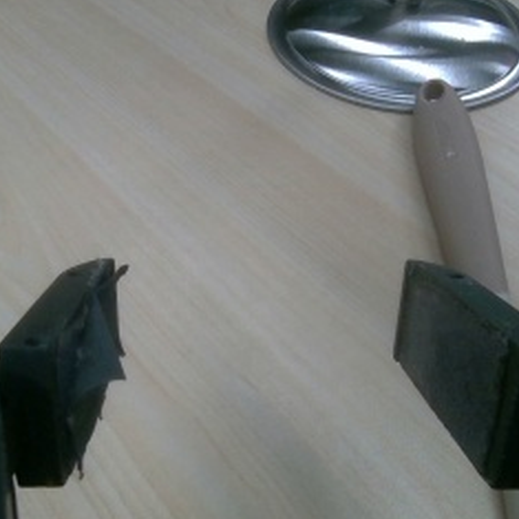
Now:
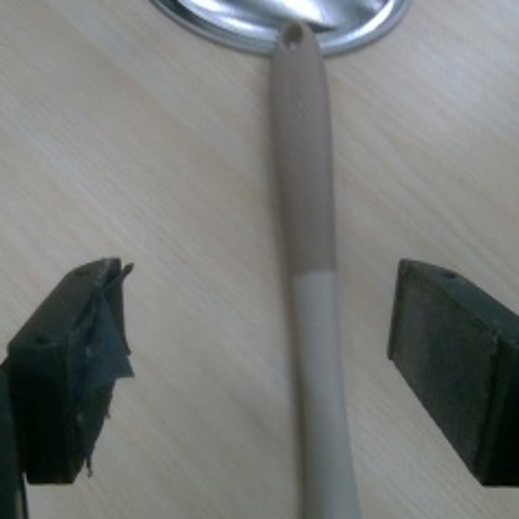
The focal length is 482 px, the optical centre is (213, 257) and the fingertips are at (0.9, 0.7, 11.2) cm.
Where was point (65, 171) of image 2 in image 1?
[232, 210]
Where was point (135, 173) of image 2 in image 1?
[296, 212]
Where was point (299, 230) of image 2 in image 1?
[462, 260]
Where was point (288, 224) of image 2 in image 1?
[450, 255]
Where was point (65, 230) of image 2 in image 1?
[236, 260]
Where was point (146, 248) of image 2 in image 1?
[313, 276]
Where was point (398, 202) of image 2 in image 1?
out of view
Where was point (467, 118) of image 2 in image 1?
out of view
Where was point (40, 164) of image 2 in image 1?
[211, 205]
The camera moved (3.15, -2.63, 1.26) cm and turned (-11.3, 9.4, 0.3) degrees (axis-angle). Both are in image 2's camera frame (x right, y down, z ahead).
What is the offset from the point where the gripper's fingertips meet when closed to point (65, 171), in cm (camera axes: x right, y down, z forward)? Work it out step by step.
Match in image 1: (232, 210)
Lens distortion: small
Corrected for the turn = (232, 210) rotated by (11.3, -9.4, -0.3) degrees = (151, 110)
Shift in x = 151 − 65 = 86 px
Pixels from centre = 151 − 213 = -62 px
Depth = (focal length × move right − pixels from centre × move ahead) ÷ shift = (482 × 3.15 − (-62) × 1.26) ÷ 86 = (1518.3 − (-78.12)) ÷ 86 = 1596.42 ÷ 86 = 18.6 cm
Right of the camera = (x − centre x) × depth ÷ focal length = (65 − 213) × 18.6 ÷ 482 = -5.7 cm
Down from the camera = (y − centre y) × depth ÷ focal length = (171 − 257) × 18.6 ÷ 482 = -3.3 cm
Offset = (right, down, depth) − fingertips = (-5.7, -3.3, 18.6) − (0.9, 0.7, 11.2) = (-6.6, -4.0, 7.4) cm
Would the fingertips close on that exact spot? no
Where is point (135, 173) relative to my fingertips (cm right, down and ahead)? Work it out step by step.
Match in image 1: (296, 212)
Lens distortion: small
Corrected for the turn = (296, 212) rotated by (11.3, -9.4, -0.3) degrees = (217, 114)
Shift in x = 217 − 135 = 82 px
Pixels from centre = 217 − 213 = 4 px
Depth = (focal length × move right − pixels from centre × move ahead) ÷ shift = (482 × 3.15 − 4 × 1.26) ÷ 82 = (1518.3 − 5.04) ÷ 82 = 1513.26 ÷ 82 = 18.5 cm
Right of the camera = (x − centre x) × depth ÷ focal length = (135 − 213) × 18.5 ÷ 482 = -3.0 cm
Down from the camera = (y − centre y) × depth ÷ focal length = (173 − 257) × 18.5 ÷ 482 = -3.2 cm
Offset = (right, down, depth) − fingertips = (-3.0, -3.2, 18.5) − (0.9, 0.7, 11.2) = (-3.9, -3.9, 7.3) cm
Would the fingertips close on that exact spot? no
